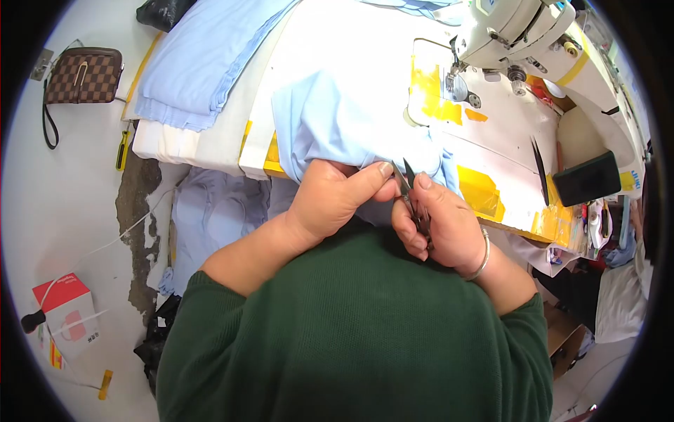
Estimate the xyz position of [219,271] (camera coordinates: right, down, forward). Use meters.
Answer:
(-0.143, 0.079, 0.243)

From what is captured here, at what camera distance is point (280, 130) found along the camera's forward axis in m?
0.27

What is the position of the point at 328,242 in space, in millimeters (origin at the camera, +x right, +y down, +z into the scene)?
(-3, 38, 247)

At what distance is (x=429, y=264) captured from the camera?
0.21 metres

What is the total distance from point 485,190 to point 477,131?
0.09 metres

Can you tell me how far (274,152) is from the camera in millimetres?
275

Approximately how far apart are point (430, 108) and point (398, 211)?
17.5 cm

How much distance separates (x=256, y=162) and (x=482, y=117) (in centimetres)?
34.8

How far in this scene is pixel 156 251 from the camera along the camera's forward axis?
56.0cm

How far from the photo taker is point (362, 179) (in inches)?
7.26

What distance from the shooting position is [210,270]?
250mm

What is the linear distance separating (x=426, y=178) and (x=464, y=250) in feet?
0.24

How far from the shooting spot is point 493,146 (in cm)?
25.3

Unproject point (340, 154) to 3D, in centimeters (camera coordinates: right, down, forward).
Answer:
(0.8, -4.8, 18.6)

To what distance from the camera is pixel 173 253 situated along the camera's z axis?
2.017ft

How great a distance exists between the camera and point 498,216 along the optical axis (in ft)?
0.84
